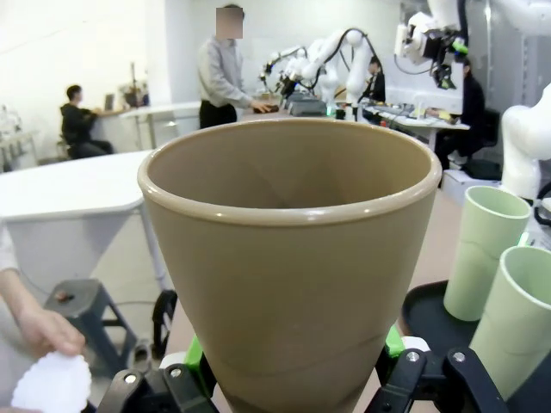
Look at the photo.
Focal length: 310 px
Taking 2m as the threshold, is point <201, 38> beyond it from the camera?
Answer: Yep
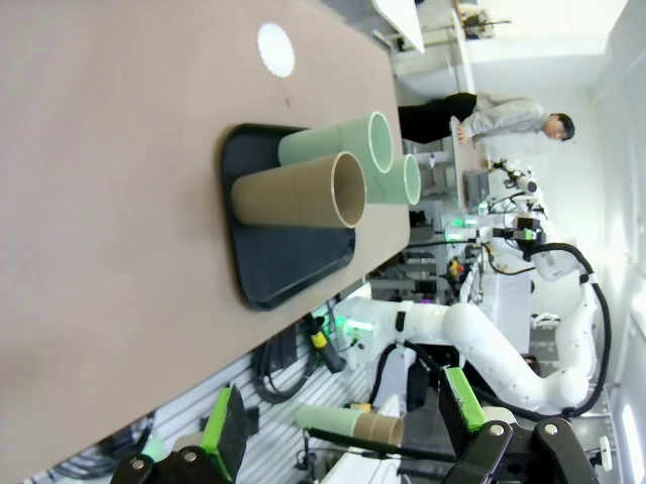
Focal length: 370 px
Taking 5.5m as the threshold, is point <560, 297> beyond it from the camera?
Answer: Nope
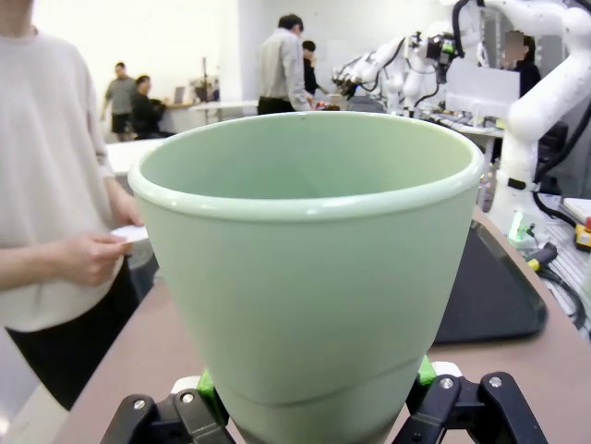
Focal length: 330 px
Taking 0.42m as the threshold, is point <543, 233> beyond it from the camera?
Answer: Yep
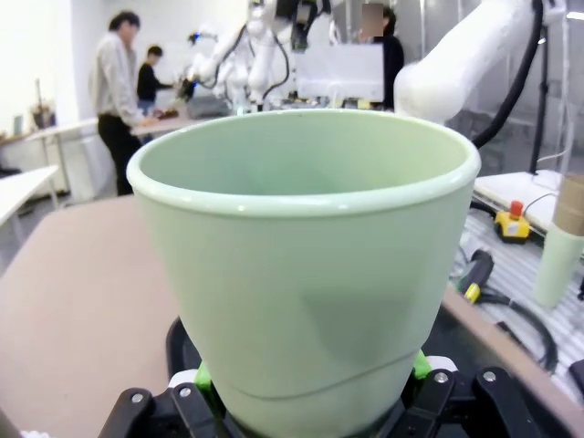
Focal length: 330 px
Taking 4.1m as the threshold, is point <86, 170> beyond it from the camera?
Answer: Nope
